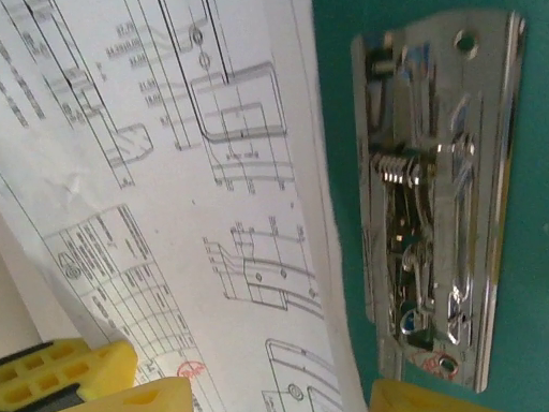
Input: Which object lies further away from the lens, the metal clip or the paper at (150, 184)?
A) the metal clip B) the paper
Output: B
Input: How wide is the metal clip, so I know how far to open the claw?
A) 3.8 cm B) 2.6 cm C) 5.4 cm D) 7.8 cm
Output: A
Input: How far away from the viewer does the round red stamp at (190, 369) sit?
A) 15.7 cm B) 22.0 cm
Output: B
